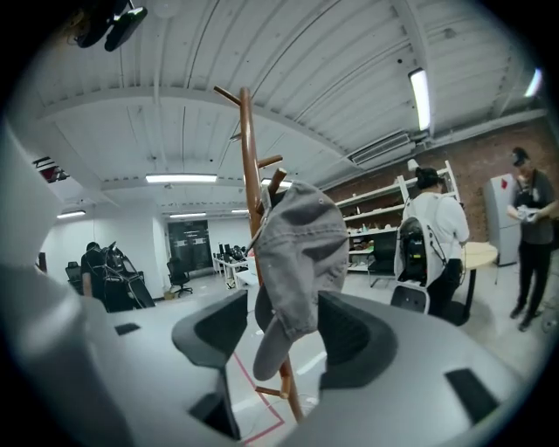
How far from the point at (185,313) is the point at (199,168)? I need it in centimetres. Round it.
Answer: 306 centimetres or so.
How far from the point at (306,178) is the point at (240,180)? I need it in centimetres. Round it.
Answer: 189 centimetres or so.
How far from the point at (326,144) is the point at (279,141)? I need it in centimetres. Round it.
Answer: 82 centimetres or so.
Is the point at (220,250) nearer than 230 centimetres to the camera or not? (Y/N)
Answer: N.
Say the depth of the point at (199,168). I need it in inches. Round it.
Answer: Close to 90 inches.
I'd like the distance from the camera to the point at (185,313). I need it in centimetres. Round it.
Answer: I'd estimate 211 centimetres.
